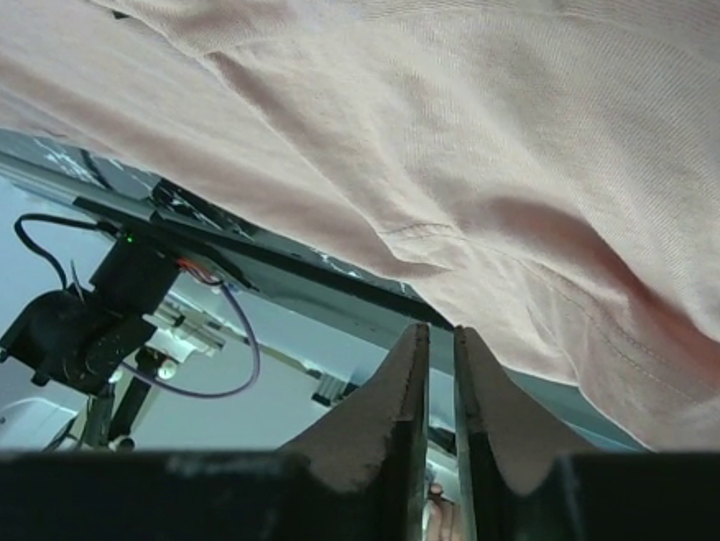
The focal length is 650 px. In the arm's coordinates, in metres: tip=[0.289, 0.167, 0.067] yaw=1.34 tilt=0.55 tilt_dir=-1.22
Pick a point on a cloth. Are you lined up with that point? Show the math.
Cloth: at (622, 99)
Where the gripper would land: (530, 159)
Offset right in the picture ≈ 0.017 m
Offset up in the picture ≈ 0.043 m
Picture right, in the arm's axes = (cos(yaw), sin(yaw)) = (cos(1.34), sin(1.34)) = (0.229, 0.973)
Picture up, in the arm's axes = (-sin(yaw), cos(yaw)) = (-0.973, 0.229)
Move = offset right × picture right + offset up × picture up = 0.017 × (0.229, 0.973) + 0.043 × (-0.973, 0.229) = (-0.038, 0.026) m
Target = tip + move = (0.289, 0.167) + (-0.038, 0.026) = (0.251, 0.193) m
Distance to move = √((-0.038)² + 0.026²) = 0.046 m
Lined up (within 0.02 m)? 0.046 ≥ 0.02, so no
